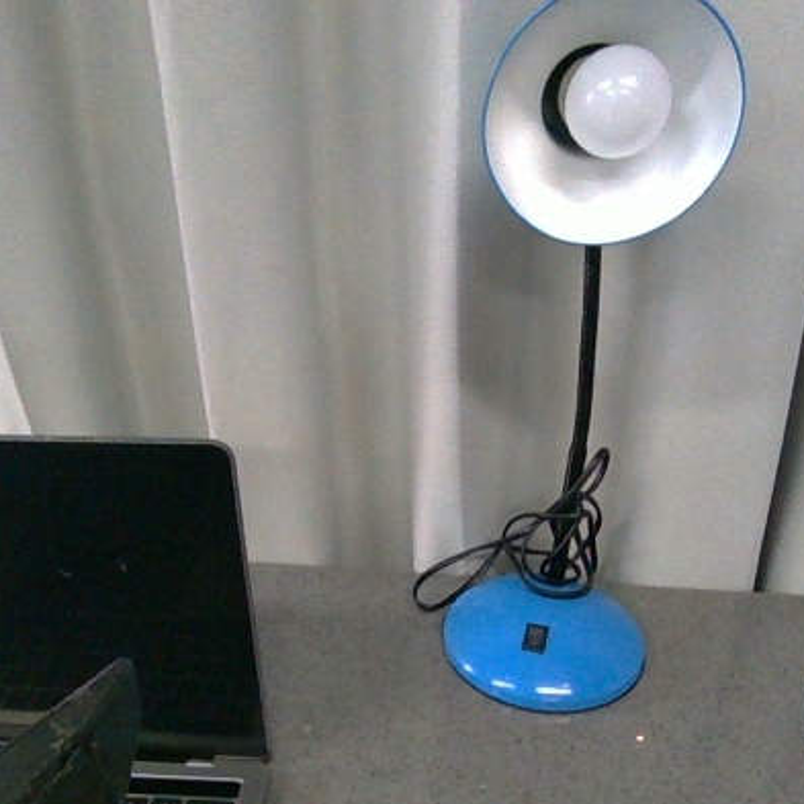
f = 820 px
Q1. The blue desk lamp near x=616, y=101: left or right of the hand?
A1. right

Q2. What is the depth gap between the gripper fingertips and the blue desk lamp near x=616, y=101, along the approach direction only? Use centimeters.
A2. 33.4 centimeters

